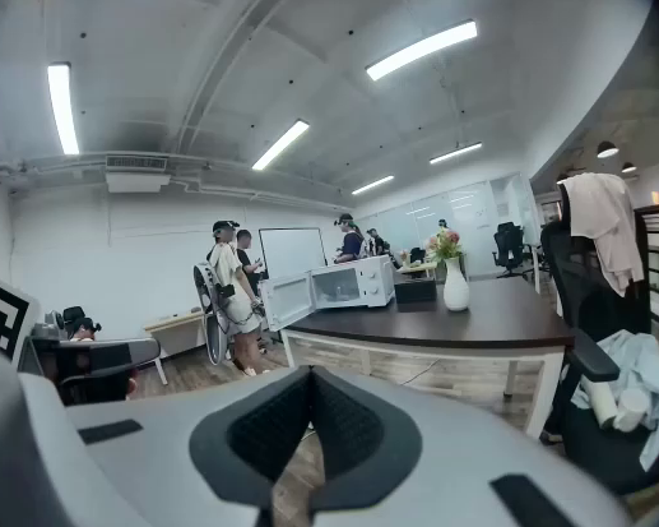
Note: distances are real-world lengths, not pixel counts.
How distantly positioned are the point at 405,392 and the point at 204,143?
442.1 cm

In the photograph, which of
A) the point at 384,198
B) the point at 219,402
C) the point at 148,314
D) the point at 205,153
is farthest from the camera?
the point at 384,198

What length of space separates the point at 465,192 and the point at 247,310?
19.469 ft

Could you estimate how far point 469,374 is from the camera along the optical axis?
1.259 metres

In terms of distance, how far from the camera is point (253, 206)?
4.244 m

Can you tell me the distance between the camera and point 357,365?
1863 millimetres

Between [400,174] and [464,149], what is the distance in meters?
2.231

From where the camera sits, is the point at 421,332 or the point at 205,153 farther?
the point at 205,153

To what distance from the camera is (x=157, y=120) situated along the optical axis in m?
1.746

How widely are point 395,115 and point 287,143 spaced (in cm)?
273.5

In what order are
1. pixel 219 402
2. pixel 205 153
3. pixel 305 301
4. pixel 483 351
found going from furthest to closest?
1. pixel 205 153
2. pixel 305 301
3. pixel 483 351
4. pixel 219 402

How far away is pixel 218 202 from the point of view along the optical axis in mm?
3674

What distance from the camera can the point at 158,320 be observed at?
2299mm

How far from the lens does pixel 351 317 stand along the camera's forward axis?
919mm

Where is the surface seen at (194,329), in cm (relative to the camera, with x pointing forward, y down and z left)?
(294.4, 122.0, 248.4)

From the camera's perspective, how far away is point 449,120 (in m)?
3.788

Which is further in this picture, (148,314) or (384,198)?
(384,198)

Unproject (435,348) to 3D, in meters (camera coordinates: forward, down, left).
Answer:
(0.518, 0.253, -0.323)

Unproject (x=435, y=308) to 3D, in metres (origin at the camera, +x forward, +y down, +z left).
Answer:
(0.788, 0.192, -0.468)

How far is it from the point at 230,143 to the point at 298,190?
86.30 inches

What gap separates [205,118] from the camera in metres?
2.370

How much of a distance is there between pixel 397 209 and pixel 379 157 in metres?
1.679
